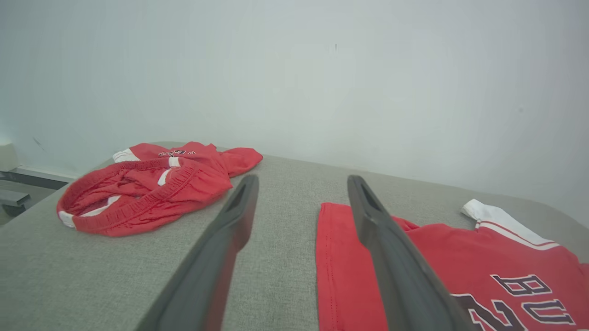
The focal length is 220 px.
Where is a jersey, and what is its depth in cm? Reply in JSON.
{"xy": [460, 257], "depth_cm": 28.6}
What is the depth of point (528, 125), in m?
0.636
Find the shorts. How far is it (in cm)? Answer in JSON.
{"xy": [147, 188], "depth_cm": 28.1}
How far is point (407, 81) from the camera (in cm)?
58.8
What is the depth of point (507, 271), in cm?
27.8
